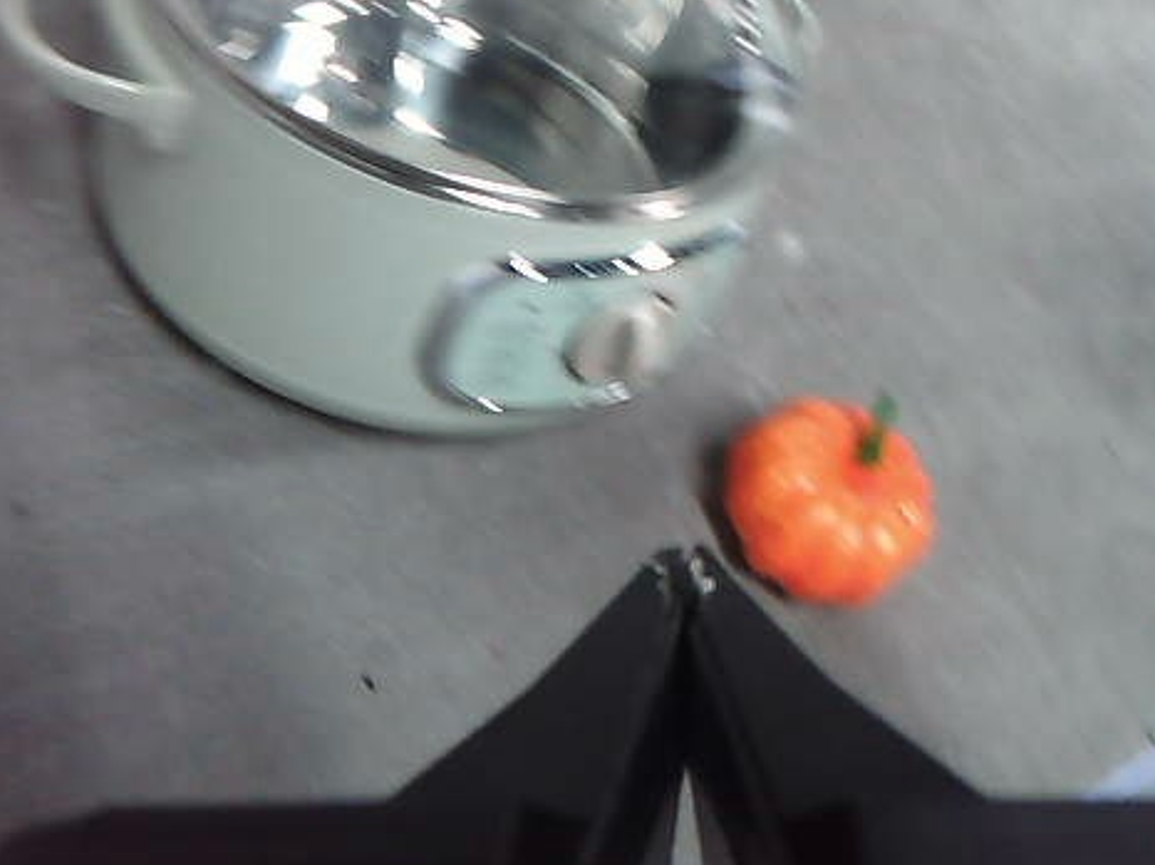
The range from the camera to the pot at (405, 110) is 51.9 centimeters.
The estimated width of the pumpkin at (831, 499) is 8.6 centimeters.
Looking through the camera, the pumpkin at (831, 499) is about 43.1 centimeters away.
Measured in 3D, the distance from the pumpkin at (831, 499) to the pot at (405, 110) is 26.5 centimeters.
